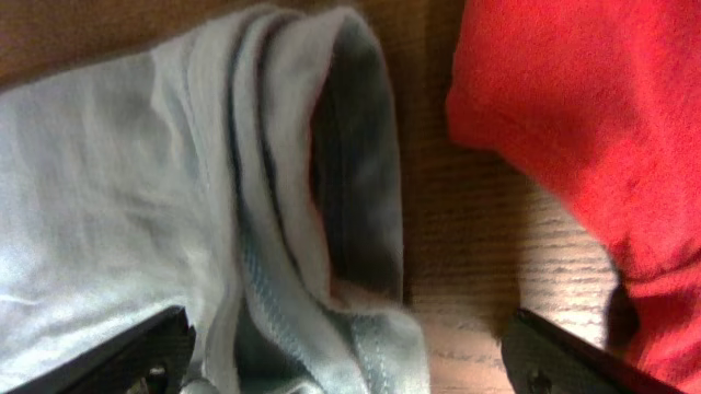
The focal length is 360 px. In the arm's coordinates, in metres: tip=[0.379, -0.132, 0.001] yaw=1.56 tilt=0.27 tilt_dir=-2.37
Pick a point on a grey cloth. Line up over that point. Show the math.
Grey cloth: at (200, 152)
Going straight down, the gripper lands at: (346, 326)
Error right in the picture ≈ -0.040 m
Error up in the picture ≈ 0.045 m
Picture right, in the arm's axes = (cos(yaw), sin(yaw)) = (cos(1.56), sin(1.56)) = (0.011, 1.000)
Picture up, in the arm's axes = (-sin(yaw), cos(yaw)) = (-1.000, 0.011)
Move = error right · picture right + error up · picture up = -0.040 · (0.011, 1.000) + 0.045 · (-1.000, 0.011) = (-0.045, -0.040) m
Target = tip + move = (0.379, -0.132) + (-0.045, -0.040) = (0.334, -0.172) m
Length of the move = √((-0.045)² + (-0.040)²) = 0.060 m
Lined up already (within 0.02 m)? 0.060 ≥ 0.02, so no
